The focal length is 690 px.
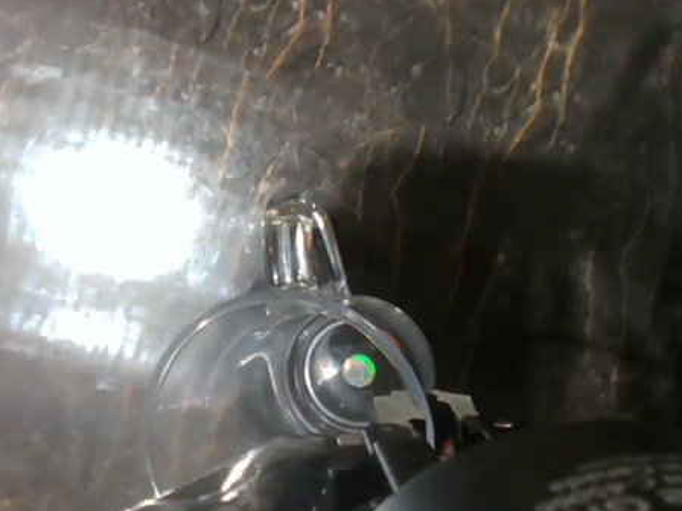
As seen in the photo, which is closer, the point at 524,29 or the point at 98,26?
the point at 98,26

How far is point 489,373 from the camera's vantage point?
41.8cm

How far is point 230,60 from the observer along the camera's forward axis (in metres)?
0.381

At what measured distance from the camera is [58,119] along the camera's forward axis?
36.4 centimetres

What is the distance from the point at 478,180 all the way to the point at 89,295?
23.3 cm

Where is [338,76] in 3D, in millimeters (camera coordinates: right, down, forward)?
(-1, -102, 393)

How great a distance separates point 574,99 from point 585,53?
28 mm

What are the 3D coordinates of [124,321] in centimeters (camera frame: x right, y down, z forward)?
(-12.0, 3.7, 37.5)

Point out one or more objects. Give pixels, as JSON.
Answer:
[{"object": "cup", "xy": [306, 362]}]

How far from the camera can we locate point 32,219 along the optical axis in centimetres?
36.4

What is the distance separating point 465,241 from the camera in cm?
41.2

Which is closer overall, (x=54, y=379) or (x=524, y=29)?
(x=54, y=379)

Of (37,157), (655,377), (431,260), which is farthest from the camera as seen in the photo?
(655,377)

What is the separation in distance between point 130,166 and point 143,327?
0.089 m

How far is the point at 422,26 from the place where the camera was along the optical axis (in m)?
0.402

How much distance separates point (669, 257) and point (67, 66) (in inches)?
14.56

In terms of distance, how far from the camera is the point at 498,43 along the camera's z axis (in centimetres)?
41.1

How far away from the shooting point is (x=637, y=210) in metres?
0.433
